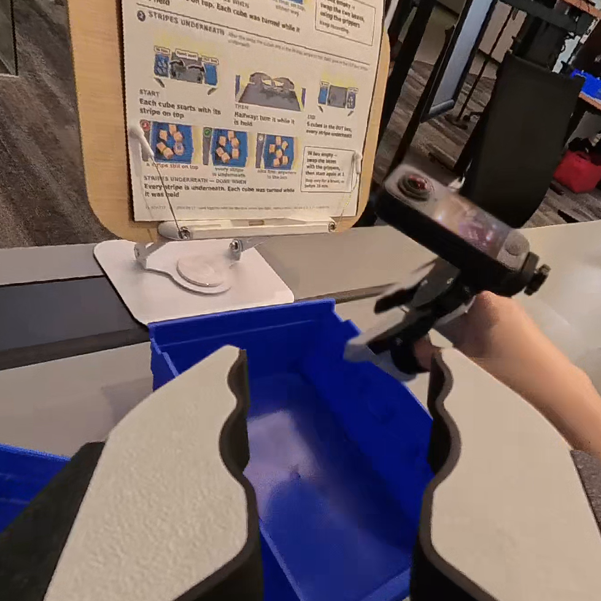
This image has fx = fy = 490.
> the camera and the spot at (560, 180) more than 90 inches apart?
yes
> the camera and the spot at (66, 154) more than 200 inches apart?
no
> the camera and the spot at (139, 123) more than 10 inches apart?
yes
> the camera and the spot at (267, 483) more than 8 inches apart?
yes
